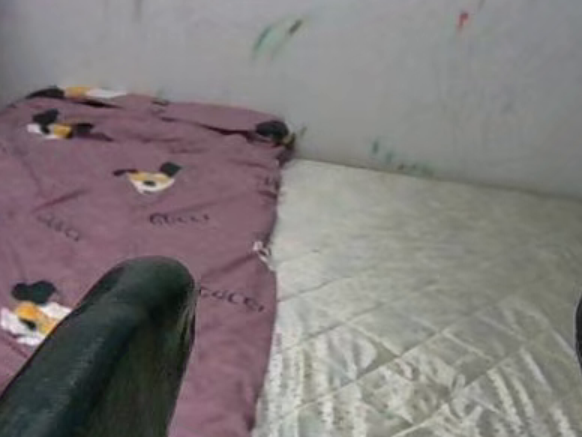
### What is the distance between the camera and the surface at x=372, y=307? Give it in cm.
Its depth is about 90.6 cm.

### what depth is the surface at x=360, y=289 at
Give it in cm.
Roughly 95.0 cm.

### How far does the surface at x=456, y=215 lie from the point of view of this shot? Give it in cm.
About 130.1 cm.

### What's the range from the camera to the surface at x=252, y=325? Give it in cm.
About 79.5 cm from the camera.

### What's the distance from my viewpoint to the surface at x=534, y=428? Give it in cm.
Somewhere near 69.4 cm.

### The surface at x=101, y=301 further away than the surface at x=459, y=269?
No

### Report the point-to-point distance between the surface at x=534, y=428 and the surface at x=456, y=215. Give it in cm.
That's roughly 66.3 cm.

